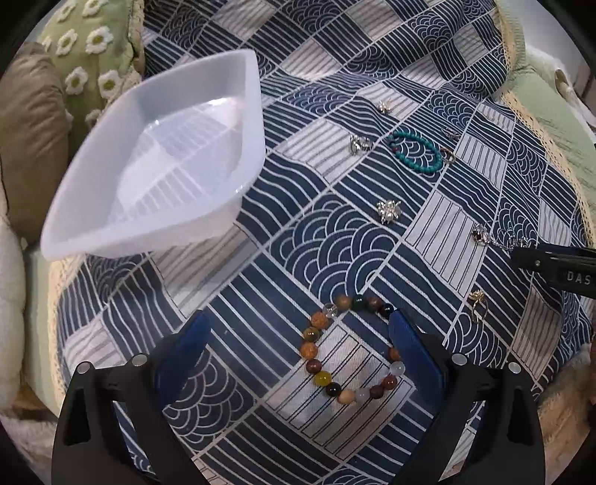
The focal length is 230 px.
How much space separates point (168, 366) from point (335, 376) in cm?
10.4

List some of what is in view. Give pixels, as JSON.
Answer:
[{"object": "beaded bracelet", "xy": [350, 351]}]

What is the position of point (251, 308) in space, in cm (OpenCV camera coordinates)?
(-3.1, 4.1, 15.1)

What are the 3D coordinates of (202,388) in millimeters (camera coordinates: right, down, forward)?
(-66, 97, 129)

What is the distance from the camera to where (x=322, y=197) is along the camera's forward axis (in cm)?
18.3

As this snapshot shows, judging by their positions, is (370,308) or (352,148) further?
(352,148)

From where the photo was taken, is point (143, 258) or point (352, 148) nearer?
point (143, 258)

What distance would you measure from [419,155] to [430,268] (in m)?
0.125

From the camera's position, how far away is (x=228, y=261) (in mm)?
162

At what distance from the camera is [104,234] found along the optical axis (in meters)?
0.098

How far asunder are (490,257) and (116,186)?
0.399 metres

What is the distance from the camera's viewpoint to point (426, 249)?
0.527 feet

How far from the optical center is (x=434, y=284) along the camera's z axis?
14.9 cm

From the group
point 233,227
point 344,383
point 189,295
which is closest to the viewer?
point 344,383

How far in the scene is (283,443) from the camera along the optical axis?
0.113 meters

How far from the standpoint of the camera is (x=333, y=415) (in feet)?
0.392

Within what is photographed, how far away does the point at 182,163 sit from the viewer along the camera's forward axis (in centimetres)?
21.3

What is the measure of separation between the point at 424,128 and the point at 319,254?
217 mm
